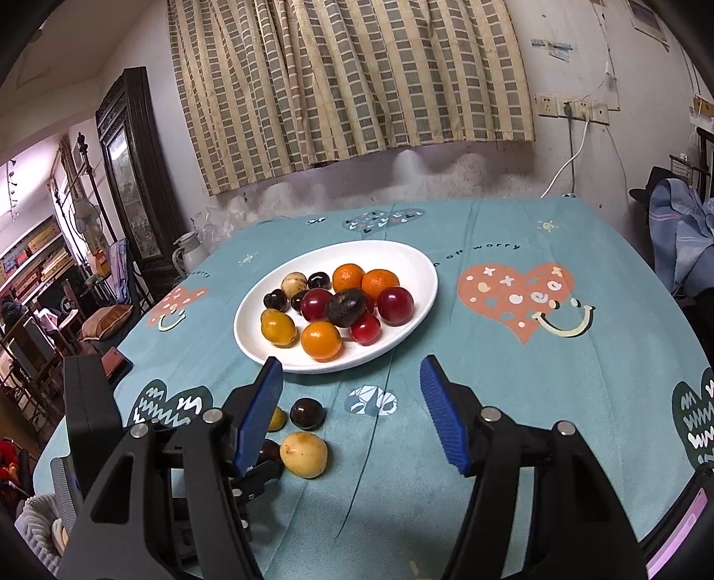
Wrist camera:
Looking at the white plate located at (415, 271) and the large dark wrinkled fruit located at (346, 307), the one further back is the white plate.
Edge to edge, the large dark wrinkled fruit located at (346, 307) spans 4.3 centimeters.
